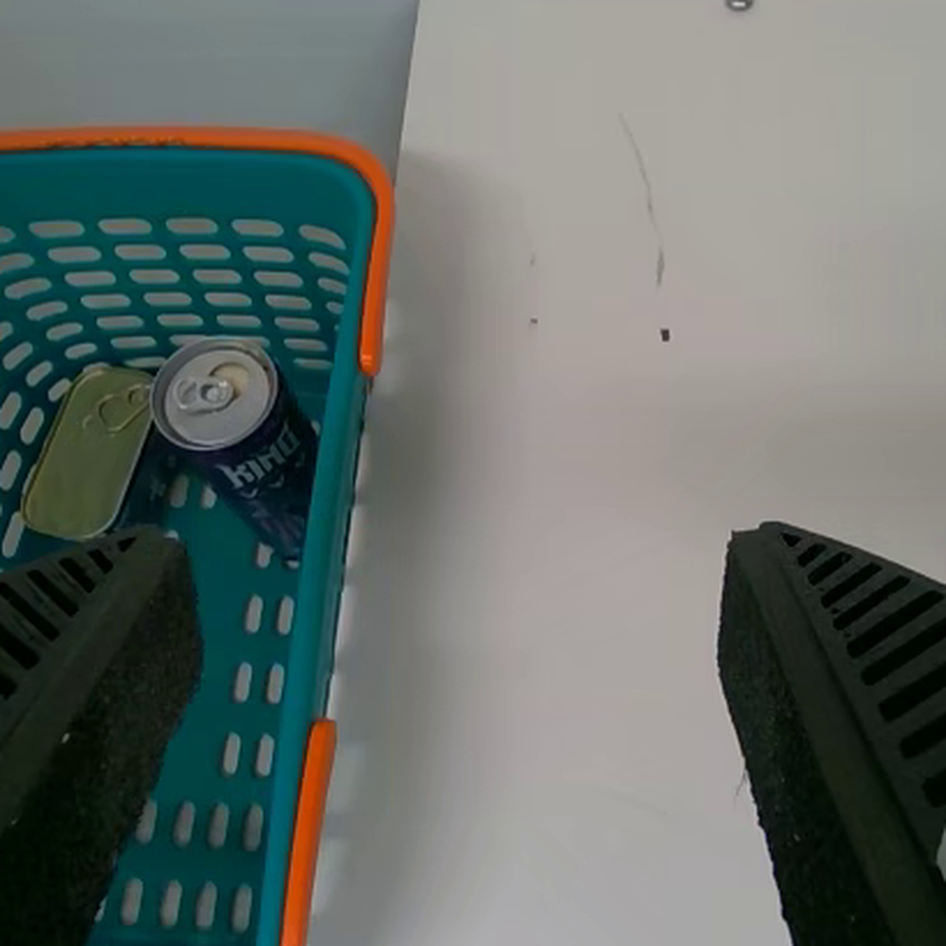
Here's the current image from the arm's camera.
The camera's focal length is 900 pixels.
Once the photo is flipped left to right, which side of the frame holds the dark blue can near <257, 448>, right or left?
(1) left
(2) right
2
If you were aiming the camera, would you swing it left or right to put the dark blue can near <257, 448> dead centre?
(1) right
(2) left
2
